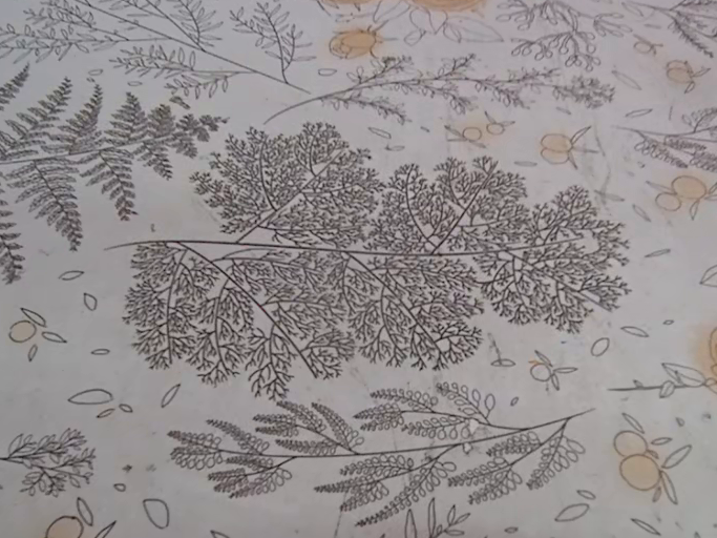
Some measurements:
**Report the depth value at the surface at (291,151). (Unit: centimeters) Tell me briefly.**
The surface at (291,151) appears at a camera distance of 25.6cm.

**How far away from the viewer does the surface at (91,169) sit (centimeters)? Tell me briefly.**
The estimated depth of the surface at (91,169) from the camera is 25.5cm.

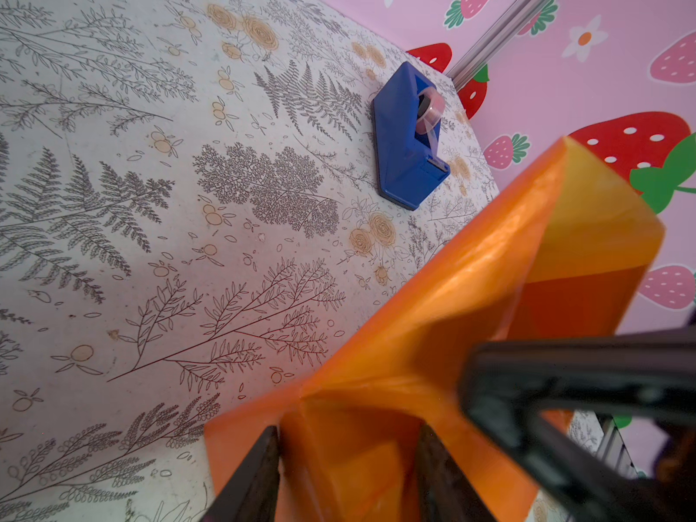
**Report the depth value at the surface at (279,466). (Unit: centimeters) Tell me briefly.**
The surface at (279,466) appears at a camera distance of 8.9cm.

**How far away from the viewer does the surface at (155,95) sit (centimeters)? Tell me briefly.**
The estimated depth of the surface at (155,95) from the camera is 23.0cm.

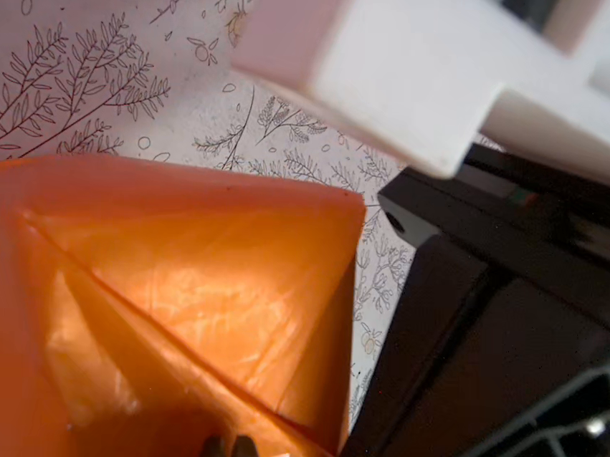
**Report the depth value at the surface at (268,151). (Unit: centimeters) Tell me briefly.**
The surface at (268,151) appears at a camera distance of 28.0cm.

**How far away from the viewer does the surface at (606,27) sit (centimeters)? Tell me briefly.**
The estimated depth of the surface at (606,27) from the camera is 6.5cm.

